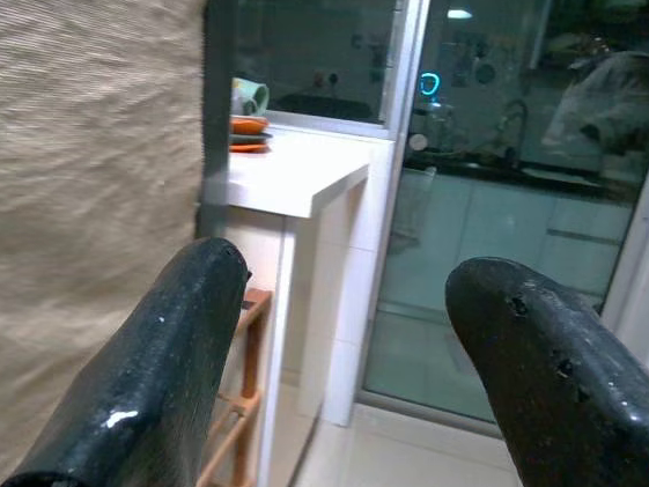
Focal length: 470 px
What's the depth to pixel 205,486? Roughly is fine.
About 656 millimeters from the camera.
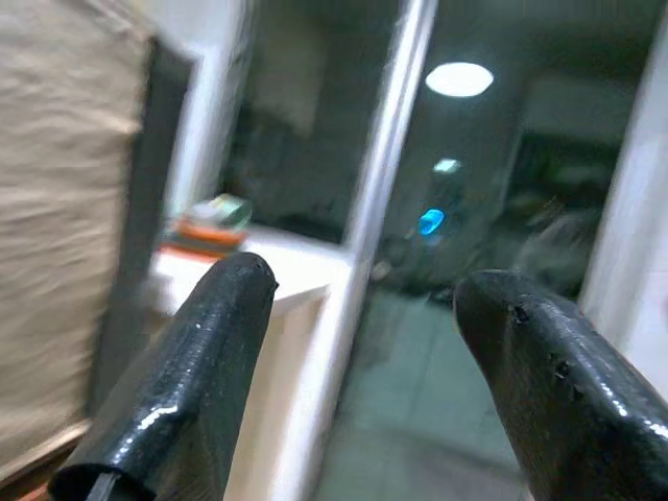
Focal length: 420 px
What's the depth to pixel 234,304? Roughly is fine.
About 74 millimeters from the camera.
